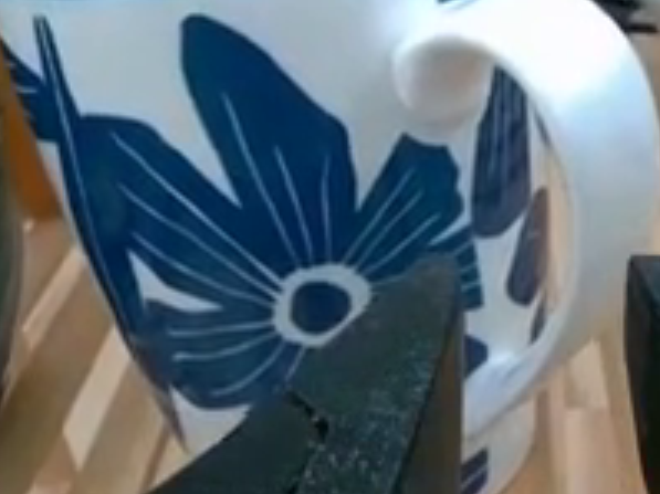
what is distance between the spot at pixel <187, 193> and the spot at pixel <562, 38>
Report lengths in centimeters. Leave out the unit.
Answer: 5.6
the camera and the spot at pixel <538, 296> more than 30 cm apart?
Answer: no
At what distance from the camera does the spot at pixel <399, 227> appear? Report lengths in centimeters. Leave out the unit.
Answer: 15.3
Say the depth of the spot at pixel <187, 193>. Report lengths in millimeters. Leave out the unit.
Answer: 151
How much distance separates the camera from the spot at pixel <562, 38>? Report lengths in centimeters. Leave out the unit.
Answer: 12.7
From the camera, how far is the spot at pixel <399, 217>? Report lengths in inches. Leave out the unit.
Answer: 6.0
